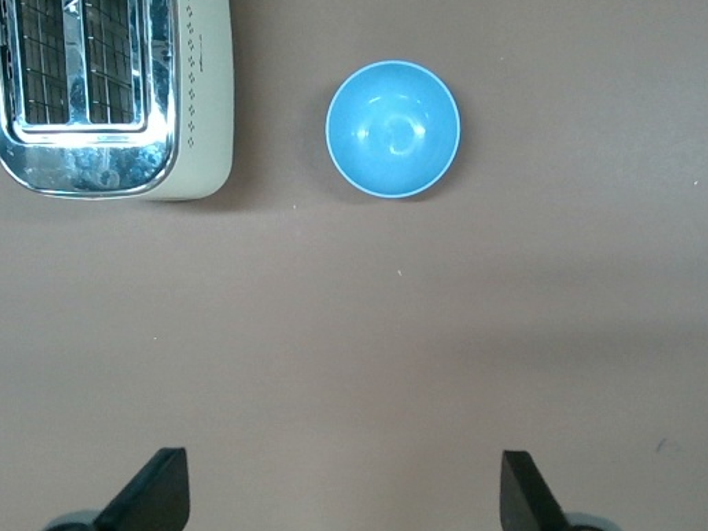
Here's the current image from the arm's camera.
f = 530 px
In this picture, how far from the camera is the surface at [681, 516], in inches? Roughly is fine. 24 in.
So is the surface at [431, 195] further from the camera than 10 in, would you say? Yes.
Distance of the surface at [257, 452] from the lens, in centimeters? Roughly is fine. 63 cm.
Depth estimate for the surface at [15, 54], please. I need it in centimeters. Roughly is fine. 43 cm.
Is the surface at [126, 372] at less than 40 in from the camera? Yes.
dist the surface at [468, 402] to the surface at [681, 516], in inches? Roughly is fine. 12 in.
